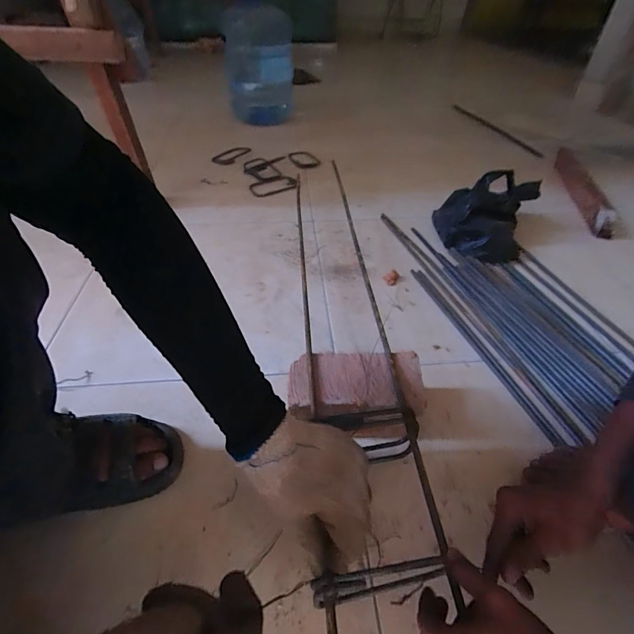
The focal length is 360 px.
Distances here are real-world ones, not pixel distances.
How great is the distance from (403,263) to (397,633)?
0.65 meters

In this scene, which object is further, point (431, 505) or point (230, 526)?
point (230, 526)

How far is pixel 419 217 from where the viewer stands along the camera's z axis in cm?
102.8

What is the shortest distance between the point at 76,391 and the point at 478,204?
905 millimetres

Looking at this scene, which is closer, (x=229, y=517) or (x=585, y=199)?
(x=229, y=517)

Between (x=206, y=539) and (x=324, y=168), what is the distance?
1.11m

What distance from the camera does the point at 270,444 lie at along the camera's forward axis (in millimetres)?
323

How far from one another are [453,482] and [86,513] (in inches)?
18.53

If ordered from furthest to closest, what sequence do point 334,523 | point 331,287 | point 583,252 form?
point 583,252 > point 331,287 > point 334,523

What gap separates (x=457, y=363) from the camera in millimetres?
640

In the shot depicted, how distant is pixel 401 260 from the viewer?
2.776ft

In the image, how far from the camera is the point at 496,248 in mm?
844

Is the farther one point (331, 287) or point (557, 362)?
point (331, 287)

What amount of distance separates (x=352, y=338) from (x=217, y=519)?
1.145 feet

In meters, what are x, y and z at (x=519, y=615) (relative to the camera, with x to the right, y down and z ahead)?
(0.147, 0.217, 0.264)

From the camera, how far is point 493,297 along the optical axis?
0.77 meters

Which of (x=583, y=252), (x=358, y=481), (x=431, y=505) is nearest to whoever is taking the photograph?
(x=358, y=481)

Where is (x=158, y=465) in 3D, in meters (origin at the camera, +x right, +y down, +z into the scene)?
(-0.205, 0.192, 0.470)

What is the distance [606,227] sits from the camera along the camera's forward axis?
37.93 inches

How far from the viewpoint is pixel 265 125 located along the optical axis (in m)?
1.70

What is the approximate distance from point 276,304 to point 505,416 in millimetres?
453

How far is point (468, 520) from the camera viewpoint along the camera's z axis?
46.4cm

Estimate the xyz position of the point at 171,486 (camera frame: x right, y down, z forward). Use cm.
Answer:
(-19.3, 22.4, 47.9)
